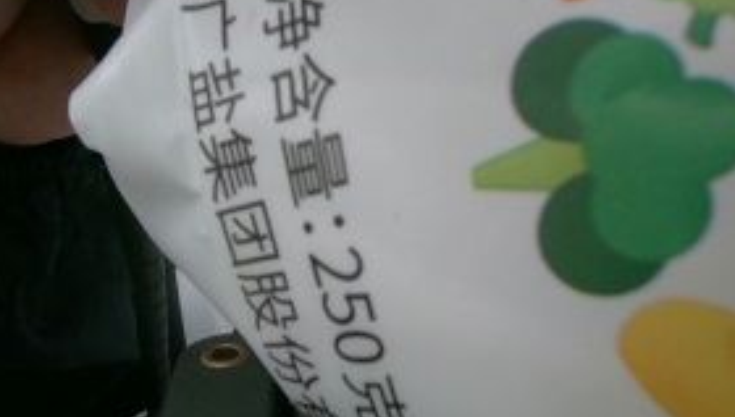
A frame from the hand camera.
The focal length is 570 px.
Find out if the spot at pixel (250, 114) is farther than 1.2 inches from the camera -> Yes
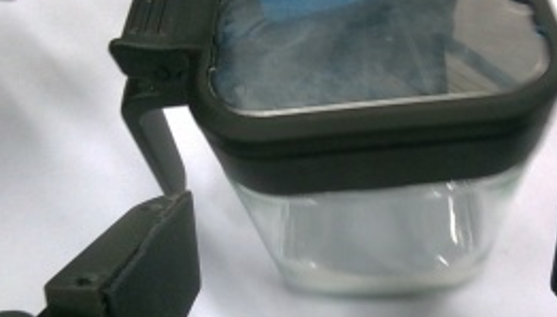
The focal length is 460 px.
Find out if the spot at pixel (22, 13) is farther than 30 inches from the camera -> No
